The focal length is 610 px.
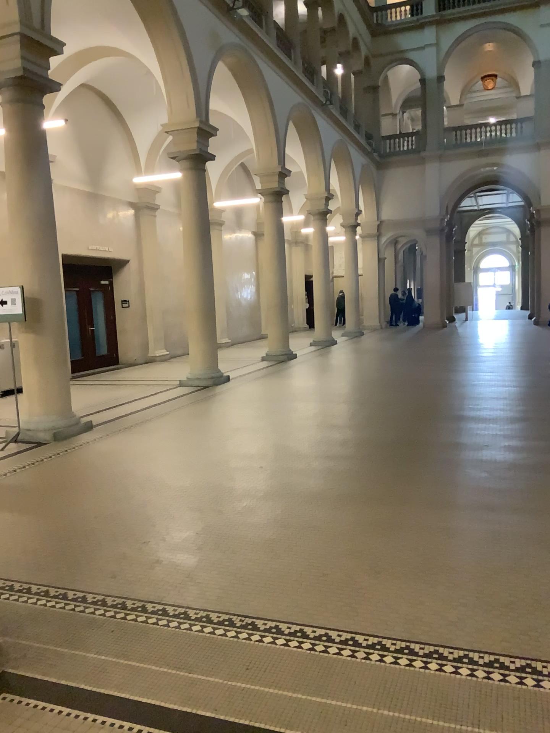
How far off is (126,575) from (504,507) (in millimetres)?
2564

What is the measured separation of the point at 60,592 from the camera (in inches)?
130

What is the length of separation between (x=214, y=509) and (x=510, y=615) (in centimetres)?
222

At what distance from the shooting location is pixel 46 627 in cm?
297

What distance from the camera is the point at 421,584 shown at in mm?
3238

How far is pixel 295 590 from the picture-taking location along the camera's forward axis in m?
3.24

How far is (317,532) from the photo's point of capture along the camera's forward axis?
3.99 metres

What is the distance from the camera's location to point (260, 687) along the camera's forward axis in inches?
95.8

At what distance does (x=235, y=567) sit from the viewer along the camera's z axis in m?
3.54

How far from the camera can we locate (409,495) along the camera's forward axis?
4.58 metres

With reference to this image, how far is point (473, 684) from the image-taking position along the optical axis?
241 centimetres

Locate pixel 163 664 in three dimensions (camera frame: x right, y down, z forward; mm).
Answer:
(-475, 1317, 2617)

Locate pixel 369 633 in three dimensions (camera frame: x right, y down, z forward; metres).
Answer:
(0.44, 1.26, 2.79)

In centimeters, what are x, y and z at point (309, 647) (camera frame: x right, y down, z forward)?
(16, 128, 270)
